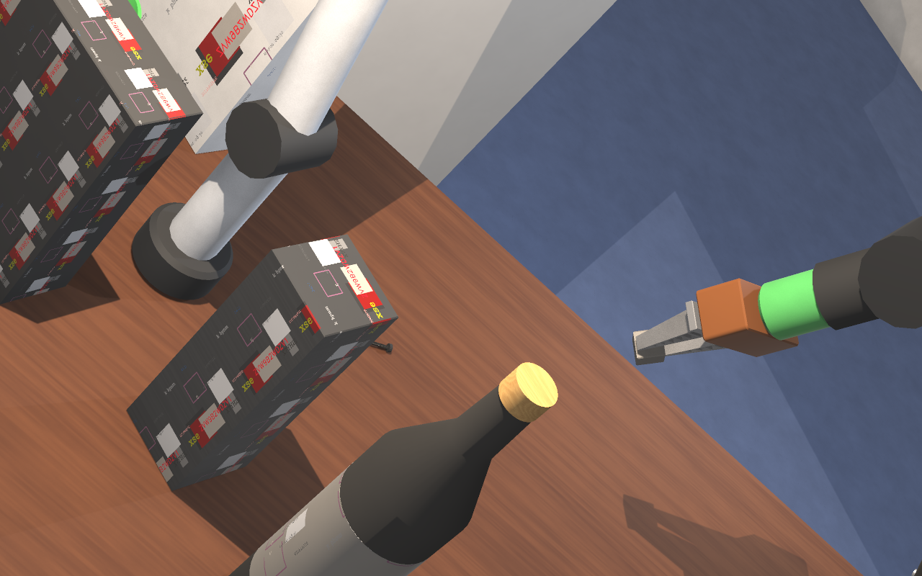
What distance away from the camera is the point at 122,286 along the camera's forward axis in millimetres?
1262

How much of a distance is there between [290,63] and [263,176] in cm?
8.1

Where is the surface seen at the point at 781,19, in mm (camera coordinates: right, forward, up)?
(739, 3985, 620)

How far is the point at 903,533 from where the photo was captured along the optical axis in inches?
120.39

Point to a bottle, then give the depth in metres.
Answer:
(405, 490), 1.025 metres

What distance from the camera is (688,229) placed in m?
3.21

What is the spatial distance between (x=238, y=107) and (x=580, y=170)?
1954mm

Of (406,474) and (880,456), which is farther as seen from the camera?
(880,456)

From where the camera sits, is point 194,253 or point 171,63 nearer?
point 194,253

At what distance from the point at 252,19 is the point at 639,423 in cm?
50.7

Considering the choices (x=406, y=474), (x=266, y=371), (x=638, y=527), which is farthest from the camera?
(x=638, y=527)

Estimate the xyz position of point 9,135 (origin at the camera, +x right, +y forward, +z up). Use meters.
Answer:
(-0.297, 1.138, 0.100)

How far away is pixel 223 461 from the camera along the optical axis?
1.19 metres

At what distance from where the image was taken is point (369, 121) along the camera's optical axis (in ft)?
8.42

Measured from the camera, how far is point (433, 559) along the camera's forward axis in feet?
4.24

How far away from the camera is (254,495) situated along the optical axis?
1224mm

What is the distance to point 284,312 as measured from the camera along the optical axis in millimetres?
1081

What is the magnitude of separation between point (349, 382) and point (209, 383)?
226 millimetres
